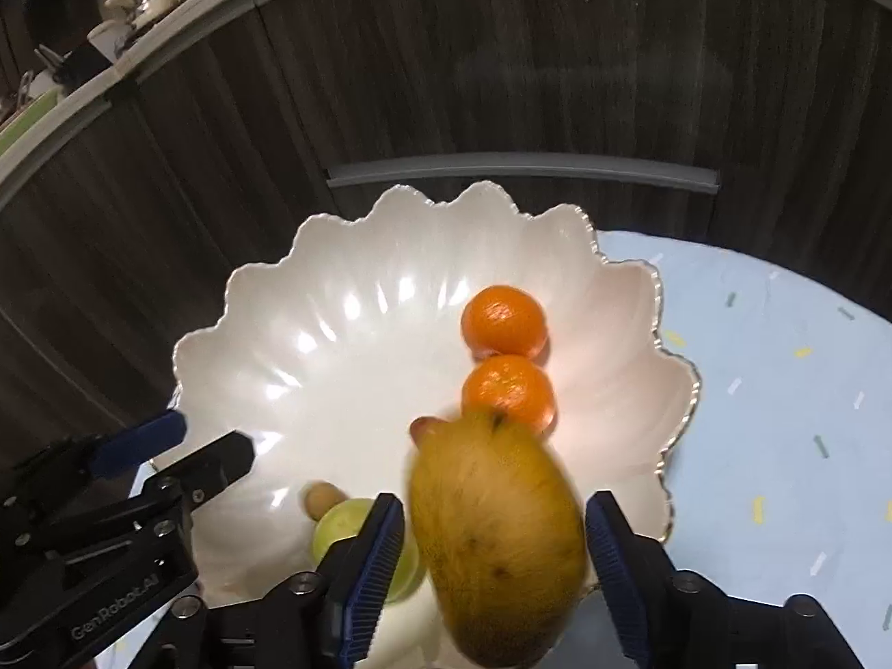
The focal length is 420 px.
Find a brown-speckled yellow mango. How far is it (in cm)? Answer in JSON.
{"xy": [498, 536], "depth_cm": 9.1}
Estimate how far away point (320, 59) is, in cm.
39.5
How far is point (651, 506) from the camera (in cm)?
13.7
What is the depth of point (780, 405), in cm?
20.8
